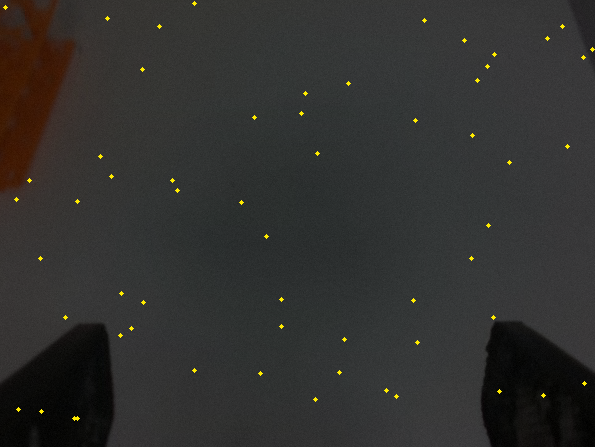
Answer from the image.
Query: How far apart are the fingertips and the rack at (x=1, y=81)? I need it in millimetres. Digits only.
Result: 413
